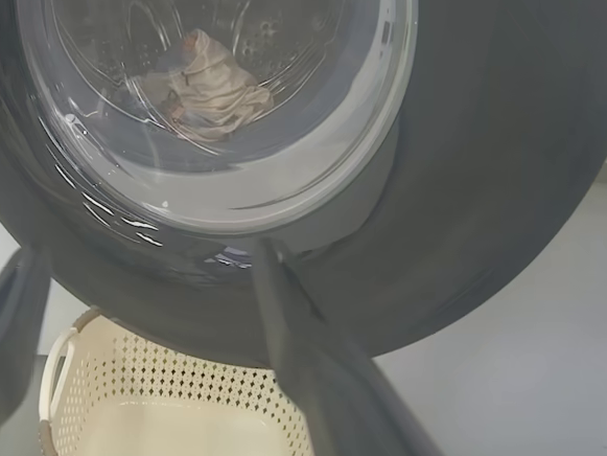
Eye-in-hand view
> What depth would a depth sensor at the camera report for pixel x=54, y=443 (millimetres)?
~440 mm.
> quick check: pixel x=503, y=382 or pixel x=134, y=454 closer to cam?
Pixel x=134, y=454.
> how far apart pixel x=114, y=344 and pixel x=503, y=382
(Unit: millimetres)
~580 mm.
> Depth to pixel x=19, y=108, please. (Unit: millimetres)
~401 mm.
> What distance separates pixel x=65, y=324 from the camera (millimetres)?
~569 mm.
